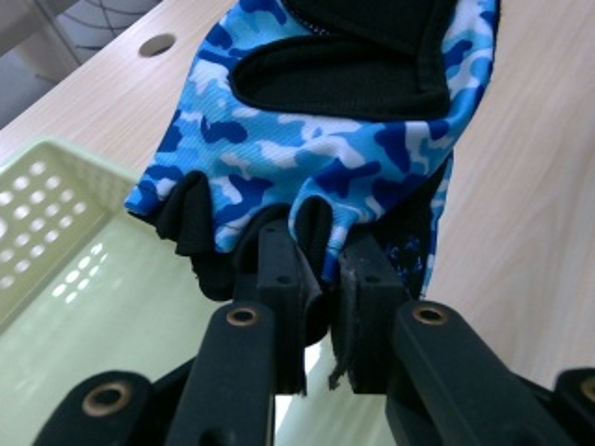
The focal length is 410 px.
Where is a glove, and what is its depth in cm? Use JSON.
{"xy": [331, 93], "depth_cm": 9.5}
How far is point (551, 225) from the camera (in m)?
0.245
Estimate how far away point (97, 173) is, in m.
0.270
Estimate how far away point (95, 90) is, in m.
0.462
